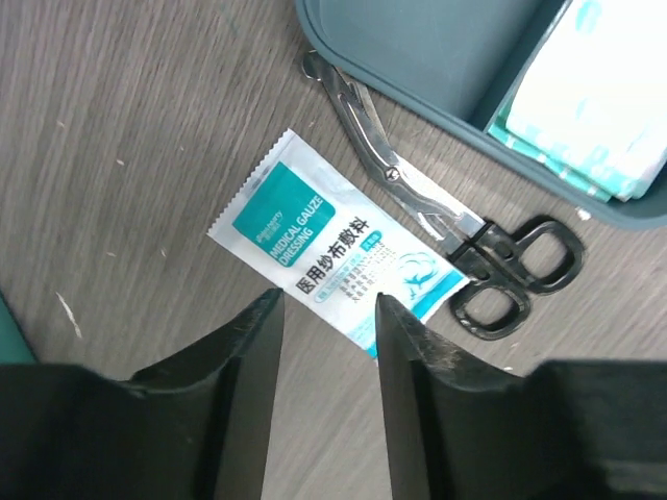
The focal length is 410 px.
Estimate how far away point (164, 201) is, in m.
0.176
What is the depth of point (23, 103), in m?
0.165
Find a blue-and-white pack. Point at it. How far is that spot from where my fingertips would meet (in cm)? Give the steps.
Where the fingertips would meet: pixel (327, 298), depth: about 14.9 cm
Blue-and-white pack: pixel (306, 229), depth: about 17.4 cm
Ahead = object depth - fingertip depth = 17.4 - 14.9 = 2.5 cm
Right of the fingertips: about -0.9 cm
Down from the fingertips: about -2.6 cm
Straight-line distance = sqrt(ahead^2 + right^2 + down^2) = sqrt(2.5^2 + (-0.9)^2 + (-2.6)^2) = 3.7 cm
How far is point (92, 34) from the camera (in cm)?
15.5
